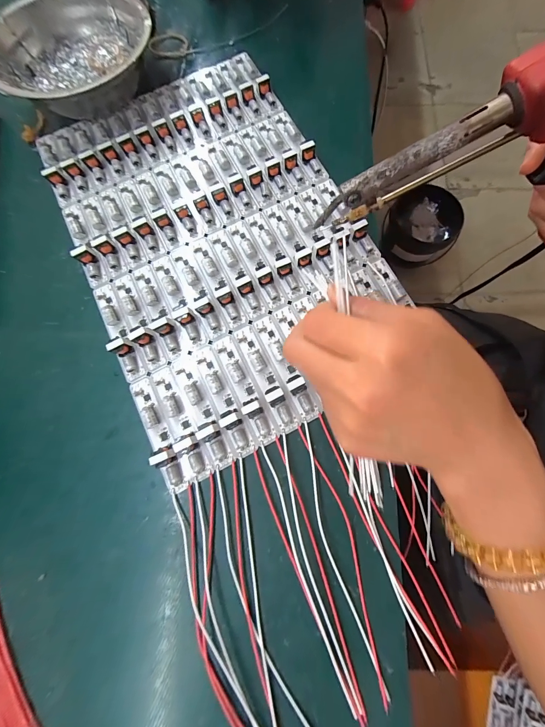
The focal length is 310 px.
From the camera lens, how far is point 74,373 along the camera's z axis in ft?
0.709

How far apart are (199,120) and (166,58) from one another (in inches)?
3.70

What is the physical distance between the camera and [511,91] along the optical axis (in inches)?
4.77

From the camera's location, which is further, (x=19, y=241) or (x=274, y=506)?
(x=19, y=241)

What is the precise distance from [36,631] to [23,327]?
0.588 ft

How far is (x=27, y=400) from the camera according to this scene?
215mm

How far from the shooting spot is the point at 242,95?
0.762ft

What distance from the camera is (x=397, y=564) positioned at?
0.605 ft

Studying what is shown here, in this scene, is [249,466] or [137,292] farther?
[137,292]

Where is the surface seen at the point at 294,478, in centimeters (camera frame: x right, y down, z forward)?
(1.4, 6.7, 19.7)

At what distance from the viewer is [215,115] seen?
0.767 feet

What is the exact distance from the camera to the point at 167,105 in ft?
0.782

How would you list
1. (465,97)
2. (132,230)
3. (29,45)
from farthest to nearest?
1. (465,97)
2. (29,45)
3. (132,230)

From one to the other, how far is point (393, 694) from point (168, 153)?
0.375 m

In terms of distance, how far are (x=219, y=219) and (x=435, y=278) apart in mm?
934

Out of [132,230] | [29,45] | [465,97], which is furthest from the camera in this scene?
[465,97]

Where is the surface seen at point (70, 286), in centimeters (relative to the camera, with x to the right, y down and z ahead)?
(-14.5, -5.9, 22.9)

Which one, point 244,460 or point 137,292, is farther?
point 137,292

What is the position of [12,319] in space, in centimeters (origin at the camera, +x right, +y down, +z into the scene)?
(-18.0, -3.3, 22.5)

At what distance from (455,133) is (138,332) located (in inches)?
8.20

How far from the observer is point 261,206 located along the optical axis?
22.3cm

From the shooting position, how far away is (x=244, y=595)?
0.624 ft

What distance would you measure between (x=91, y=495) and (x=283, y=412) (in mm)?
126
